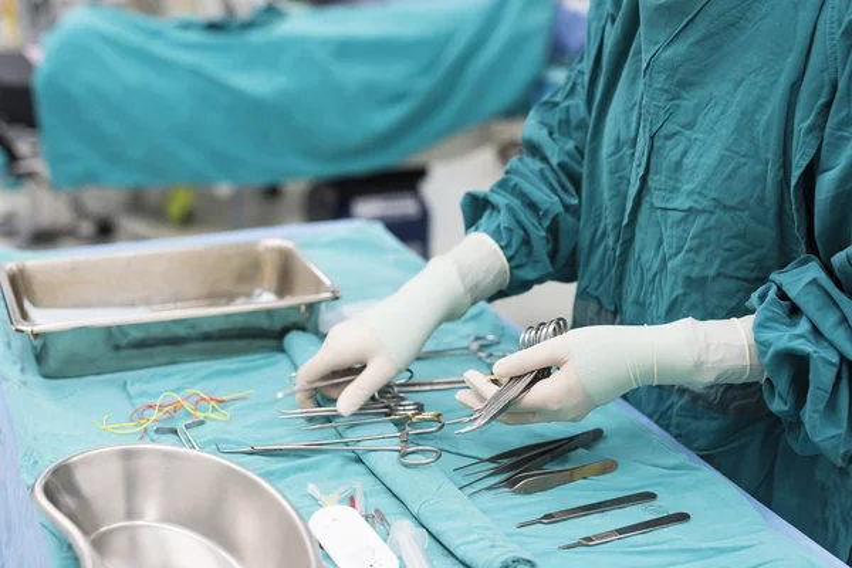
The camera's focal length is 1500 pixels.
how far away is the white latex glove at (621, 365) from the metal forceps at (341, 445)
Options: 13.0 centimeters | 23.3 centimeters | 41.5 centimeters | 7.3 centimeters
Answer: 23.3 centimeters
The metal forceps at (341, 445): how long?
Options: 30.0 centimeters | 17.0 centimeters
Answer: 17.0 centimeters
